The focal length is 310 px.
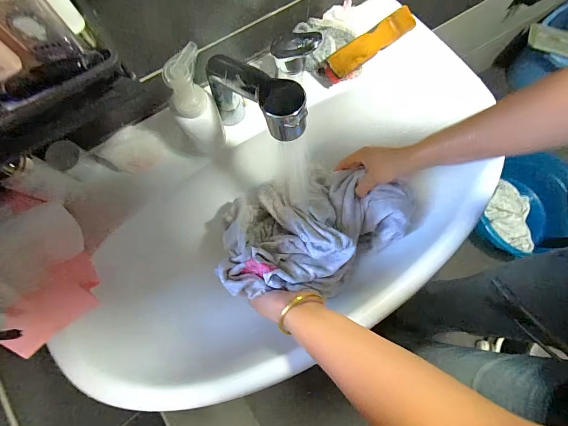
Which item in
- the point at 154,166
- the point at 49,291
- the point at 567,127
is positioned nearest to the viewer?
the point at 567,127

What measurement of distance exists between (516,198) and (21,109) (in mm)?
1505

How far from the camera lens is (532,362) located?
0.509m

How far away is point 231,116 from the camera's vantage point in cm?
49.3

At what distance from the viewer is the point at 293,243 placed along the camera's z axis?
46.5 cm

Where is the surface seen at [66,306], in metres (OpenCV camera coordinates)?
(-0.280, 0.120, 0.396)

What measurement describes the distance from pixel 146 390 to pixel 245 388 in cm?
12.9

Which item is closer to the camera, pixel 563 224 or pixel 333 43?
pixel 333 43

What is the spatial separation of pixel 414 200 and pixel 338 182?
0.478 ft

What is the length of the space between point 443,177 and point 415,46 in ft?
0.833

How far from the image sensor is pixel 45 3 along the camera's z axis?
0.250m

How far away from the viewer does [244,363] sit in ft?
1.430

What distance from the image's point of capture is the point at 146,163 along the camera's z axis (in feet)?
1.579

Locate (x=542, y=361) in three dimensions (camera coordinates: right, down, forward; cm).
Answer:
(42.2, 24.2, 50.3)

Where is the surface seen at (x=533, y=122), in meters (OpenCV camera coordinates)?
(0.291, -0.105, 0.358)

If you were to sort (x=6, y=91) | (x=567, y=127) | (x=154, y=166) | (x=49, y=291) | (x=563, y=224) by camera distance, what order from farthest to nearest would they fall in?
(x=563, y=224) > (x=154, y=166) > (x=49, y=291) > (x=567, y=127) > (x=6, y=91)

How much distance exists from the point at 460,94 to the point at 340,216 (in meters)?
0.334

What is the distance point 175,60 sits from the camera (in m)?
0.346

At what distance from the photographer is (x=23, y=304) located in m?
0.373

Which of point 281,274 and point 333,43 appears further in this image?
point 333,43

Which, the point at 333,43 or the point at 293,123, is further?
the point at 333,43

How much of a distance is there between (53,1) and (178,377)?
1.431 ft

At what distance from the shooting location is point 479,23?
1227 millimetres
